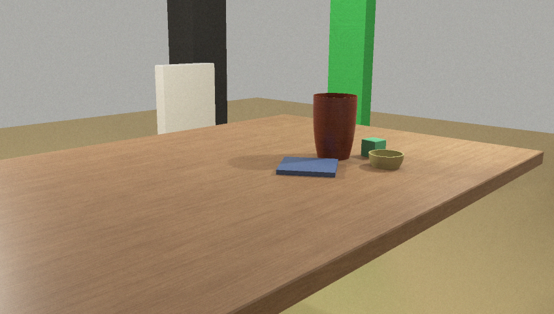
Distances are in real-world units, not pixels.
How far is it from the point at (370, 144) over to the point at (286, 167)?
20.8 centimetres
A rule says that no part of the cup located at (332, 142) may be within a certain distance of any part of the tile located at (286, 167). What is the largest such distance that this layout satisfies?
1.8 centimetres
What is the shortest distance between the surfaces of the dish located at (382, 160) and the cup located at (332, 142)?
4.6 centimetres
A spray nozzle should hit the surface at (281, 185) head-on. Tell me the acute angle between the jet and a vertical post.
0 deg
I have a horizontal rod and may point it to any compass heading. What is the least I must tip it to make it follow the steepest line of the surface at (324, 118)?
88 deg
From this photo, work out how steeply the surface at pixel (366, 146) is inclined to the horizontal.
90 deg
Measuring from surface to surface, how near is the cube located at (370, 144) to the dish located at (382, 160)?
2.7 centimetres
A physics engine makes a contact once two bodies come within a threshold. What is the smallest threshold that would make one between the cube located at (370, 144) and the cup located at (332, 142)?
2.0 centimetres
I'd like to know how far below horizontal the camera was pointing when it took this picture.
13 deg
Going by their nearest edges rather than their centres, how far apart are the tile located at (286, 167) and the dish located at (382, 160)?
5.8 centimetres
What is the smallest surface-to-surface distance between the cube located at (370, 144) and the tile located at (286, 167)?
8.5 centimetres
